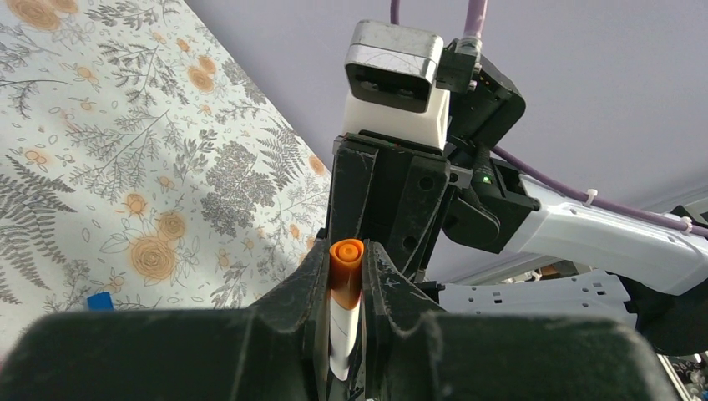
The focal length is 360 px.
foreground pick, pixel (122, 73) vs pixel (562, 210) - Pixel (562, 210).
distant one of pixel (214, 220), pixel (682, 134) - Pixel (682, 134).
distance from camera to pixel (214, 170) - 0.45 meters.
